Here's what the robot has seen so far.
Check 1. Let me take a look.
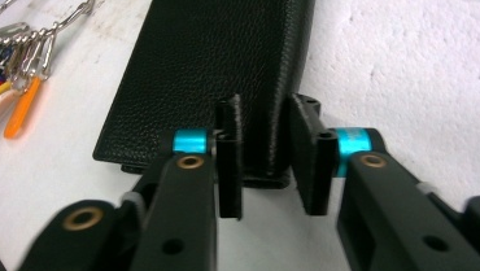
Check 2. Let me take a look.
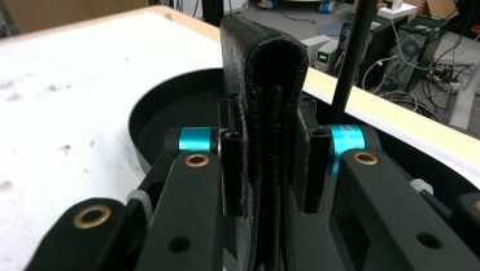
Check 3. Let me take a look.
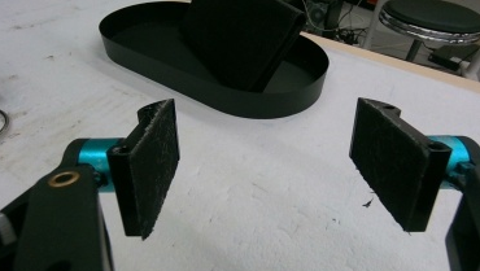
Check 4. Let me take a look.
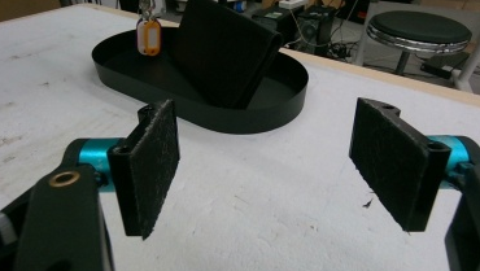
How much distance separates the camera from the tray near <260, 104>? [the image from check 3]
0.257 m

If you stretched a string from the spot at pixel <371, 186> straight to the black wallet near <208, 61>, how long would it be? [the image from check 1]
0.089 m

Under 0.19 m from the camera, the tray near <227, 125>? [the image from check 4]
no

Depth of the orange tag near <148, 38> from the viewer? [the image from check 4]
0.393 m

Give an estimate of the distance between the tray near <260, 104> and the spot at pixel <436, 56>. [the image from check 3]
1.903 m

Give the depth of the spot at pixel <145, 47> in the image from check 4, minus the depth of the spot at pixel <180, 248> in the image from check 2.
0.348 m

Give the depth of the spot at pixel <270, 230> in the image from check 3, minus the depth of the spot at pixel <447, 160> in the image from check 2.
-0.077 m

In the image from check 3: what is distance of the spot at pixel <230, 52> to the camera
0.305 m

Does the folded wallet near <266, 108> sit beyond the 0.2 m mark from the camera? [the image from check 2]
no

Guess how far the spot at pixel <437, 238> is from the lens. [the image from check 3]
0.182 m

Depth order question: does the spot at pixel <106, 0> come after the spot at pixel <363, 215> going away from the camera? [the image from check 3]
yes

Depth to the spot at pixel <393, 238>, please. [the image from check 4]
0.192 m

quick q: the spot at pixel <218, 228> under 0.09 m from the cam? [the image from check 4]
no

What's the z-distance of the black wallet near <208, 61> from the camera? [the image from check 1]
0.126 m

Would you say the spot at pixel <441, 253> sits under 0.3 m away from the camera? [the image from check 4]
yes

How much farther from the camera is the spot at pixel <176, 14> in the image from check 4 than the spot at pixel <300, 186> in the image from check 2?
2.696 m

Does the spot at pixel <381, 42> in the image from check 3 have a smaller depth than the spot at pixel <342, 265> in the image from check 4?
no

